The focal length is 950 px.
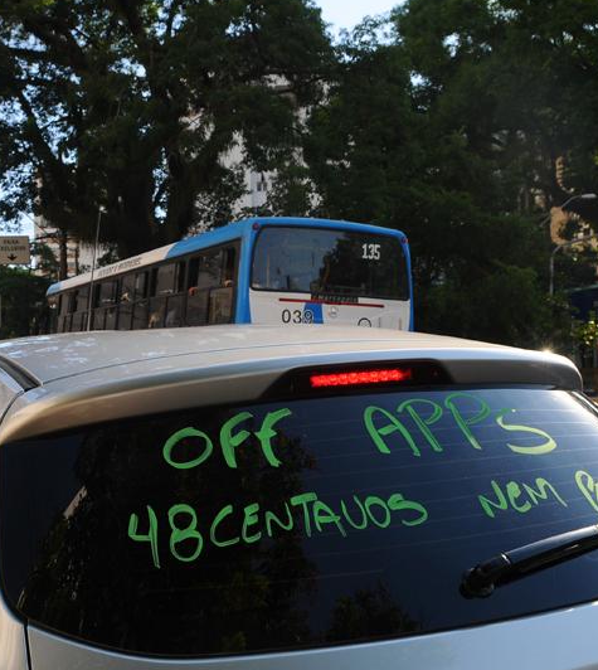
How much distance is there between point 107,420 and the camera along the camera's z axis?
1.61m

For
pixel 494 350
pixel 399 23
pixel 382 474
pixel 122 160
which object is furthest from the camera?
pixel 399 23

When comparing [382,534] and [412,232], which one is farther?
[412,232]

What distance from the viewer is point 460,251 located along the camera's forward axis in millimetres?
31169

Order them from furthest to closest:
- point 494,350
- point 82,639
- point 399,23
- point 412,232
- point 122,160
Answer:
point 399,23, point 412,232, point 122,160, point 494,350, point 82,639

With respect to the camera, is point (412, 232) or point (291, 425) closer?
point (291, 425)

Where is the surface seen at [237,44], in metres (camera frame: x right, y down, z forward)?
(-1.64, -7.73, 25.69)

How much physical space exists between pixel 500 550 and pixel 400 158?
1082 inches

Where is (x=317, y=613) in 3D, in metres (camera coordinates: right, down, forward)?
(0.03, 0.44, 1.48)

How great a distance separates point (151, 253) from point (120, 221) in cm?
1078

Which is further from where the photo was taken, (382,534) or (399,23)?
(399,23)

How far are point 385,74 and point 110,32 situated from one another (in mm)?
8354

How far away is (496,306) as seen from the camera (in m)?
29.2

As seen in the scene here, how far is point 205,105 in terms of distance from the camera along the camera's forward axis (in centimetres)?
2513

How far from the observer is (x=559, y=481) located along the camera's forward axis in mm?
1868

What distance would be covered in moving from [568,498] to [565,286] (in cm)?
4570

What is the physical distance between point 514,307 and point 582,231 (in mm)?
19034

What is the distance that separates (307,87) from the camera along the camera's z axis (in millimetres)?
27132

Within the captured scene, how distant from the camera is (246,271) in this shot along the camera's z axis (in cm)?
1474

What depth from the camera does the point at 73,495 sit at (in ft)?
5.09

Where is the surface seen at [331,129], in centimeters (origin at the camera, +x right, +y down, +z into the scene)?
(94, -587, 2740)

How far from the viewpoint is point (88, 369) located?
1872 millimetres

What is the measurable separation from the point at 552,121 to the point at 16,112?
1724 centimetres
